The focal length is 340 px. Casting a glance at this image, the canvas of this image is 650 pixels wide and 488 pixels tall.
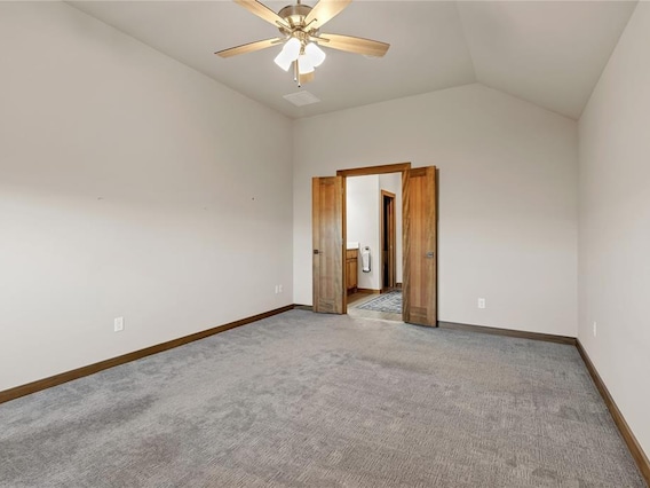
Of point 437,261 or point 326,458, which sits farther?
point 437,261

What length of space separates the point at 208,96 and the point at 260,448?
3.75m

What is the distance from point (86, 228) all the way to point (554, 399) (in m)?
3.91

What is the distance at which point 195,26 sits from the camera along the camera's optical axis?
3.07 m

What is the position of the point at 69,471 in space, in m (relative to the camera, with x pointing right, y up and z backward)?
(-1.28, -1.14, -1.72)

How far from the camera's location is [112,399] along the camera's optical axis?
8.18 feet

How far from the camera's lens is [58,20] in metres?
2.76

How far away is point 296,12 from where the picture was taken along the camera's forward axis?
221 cm

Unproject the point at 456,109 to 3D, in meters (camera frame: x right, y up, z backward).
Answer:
(1.67, 1.71, -4.37)

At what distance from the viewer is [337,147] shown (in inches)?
206

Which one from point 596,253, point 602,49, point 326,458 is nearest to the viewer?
point 326,458

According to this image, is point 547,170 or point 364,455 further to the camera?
point 547,170

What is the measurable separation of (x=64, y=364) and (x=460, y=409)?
3.06 meters

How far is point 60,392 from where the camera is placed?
2.61 metres

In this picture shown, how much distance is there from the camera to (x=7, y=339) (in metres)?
2.48

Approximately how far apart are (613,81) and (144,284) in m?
4.12

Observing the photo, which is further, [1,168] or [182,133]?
[182,133]

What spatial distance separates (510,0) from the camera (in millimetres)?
2244

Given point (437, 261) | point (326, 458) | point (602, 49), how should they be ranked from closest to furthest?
point (326, 458) < point (602, 49) < point (437, 261)

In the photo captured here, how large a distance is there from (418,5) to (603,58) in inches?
54.1

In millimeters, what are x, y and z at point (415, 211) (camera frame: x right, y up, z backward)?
(1204, 432, -4551)

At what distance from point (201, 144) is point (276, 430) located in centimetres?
319

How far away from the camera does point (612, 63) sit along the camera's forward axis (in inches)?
89.8
